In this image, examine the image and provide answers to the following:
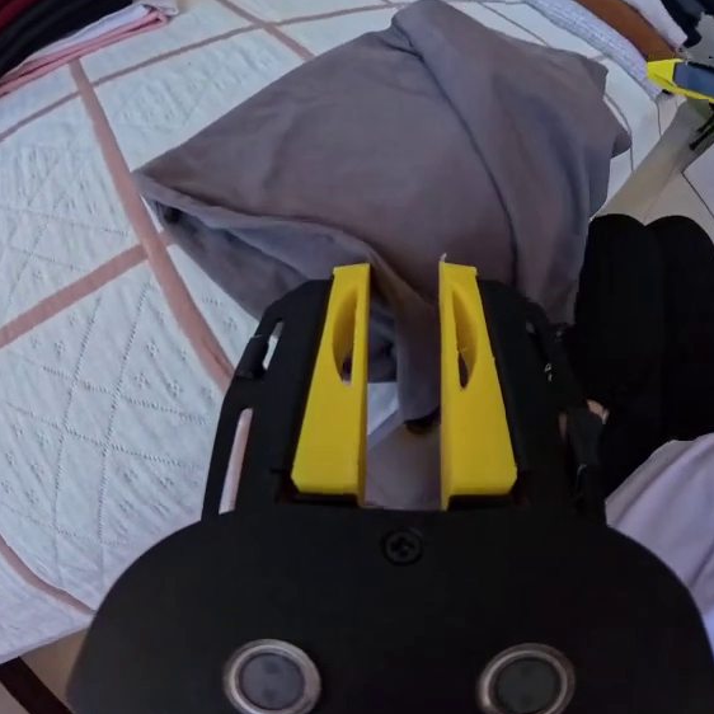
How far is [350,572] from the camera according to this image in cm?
5.2

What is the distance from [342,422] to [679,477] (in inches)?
11.31

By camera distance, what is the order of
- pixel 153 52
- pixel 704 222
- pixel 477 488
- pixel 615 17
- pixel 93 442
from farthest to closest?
pixel 704 222 > pixel 615 17 > pixel 153 52 > pixel 93 442 > pixel 477 488

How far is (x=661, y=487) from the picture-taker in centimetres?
20.5

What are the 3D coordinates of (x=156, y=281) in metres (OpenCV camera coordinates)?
(-0.119, -0.039, 0.191)

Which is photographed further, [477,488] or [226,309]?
[226,309]

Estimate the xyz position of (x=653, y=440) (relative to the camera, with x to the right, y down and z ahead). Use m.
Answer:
(0.280, 0.098, 0.272)

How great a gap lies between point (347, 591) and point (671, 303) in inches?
19.35

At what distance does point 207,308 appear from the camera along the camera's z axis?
196 millimetres

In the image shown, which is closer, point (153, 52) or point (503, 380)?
point (503, 380)

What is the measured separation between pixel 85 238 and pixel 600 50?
80.3cm

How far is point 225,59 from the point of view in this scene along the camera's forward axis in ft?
0.797

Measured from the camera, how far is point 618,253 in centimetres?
35.6

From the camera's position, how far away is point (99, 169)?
0.649 feet

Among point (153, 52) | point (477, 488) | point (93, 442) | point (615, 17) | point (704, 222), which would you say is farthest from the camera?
point (704, 222)

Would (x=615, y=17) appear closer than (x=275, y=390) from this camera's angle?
No

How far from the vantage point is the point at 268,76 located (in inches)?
9.51

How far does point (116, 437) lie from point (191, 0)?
1.625 ft

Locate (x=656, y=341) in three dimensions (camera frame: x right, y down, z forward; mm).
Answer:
(331, 1, 314)

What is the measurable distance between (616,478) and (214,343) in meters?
0.333

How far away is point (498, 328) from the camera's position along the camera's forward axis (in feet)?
0.301

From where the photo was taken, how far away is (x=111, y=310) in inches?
7.21

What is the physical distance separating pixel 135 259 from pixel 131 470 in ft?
0.402
